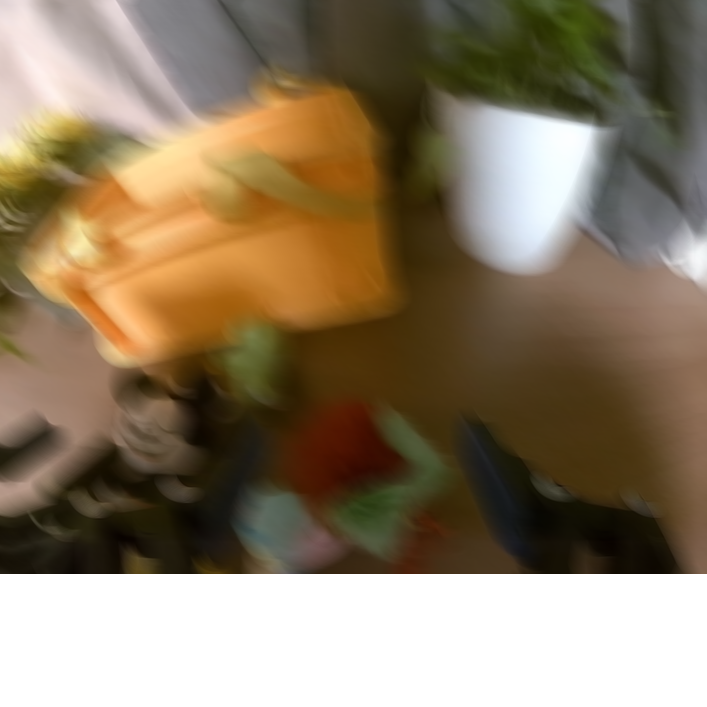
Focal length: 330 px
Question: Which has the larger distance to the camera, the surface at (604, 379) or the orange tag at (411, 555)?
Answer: The surface at (604, 379)

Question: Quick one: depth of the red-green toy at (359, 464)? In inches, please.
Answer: 5.3 inches

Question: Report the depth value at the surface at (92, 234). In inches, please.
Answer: 6.5 inches

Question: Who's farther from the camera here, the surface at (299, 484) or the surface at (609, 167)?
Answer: The surface at (609, 167)

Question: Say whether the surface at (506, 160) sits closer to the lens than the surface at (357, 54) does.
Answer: Yes

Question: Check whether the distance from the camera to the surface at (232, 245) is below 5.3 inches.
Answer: No

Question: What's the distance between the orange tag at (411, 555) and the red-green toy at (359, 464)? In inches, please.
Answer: 3.0 inches

